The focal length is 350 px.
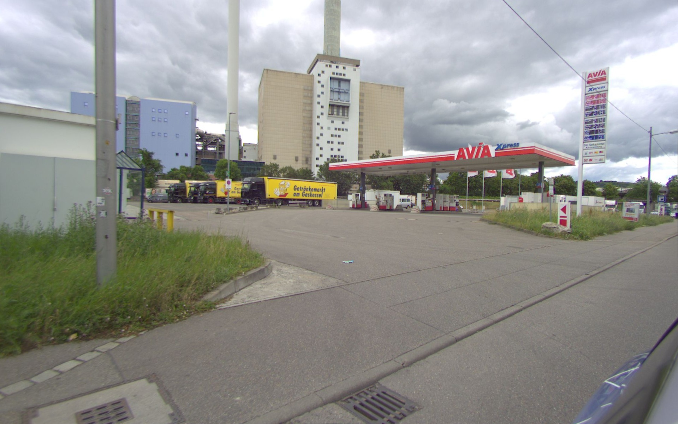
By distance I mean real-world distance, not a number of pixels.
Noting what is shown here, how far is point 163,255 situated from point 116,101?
211 cm

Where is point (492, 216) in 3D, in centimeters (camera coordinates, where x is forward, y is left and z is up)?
(2224, -1004, -50)

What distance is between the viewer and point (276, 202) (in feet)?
166

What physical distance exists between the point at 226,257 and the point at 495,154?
26676 mm

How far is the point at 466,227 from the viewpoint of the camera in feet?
59.5

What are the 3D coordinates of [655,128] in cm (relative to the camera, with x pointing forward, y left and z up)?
(3015, -2760, 660)

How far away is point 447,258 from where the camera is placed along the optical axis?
869cm

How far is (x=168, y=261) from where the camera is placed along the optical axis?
5.16 metres

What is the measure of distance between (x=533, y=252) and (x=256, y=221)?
52.8ft

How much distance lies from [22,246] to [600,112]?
2908 centimetres

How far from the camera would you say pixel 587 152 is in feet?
77.3

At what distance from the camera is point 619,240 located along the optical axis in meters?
14.7

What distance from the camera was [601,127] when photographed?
23013 millimetres

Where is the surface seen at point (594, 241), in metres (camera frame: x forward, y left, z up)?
(14.09, -10.45, -1.29)

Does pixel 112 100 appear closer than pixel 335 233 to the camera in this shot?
Yes

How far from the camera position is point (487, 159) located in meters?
32.3

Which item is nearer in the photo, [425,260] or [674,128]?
[425,260]

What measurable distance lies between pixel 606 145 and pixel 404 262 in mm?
22469

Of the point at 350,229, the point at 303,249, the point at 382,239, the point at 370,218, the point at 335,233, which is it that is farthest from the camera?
the point at 370,218

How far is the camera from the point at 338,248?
1019 centimetres

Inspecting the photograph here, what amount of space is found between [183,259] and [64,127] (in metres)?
6.09

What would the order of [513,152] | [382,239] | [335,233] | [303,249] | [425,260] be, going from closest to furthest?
1. [425,260]
2. [303,249]
3. [382,239]
4. [335,233]
5. [513,152]

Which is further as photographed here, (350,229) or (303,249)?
(350,229)
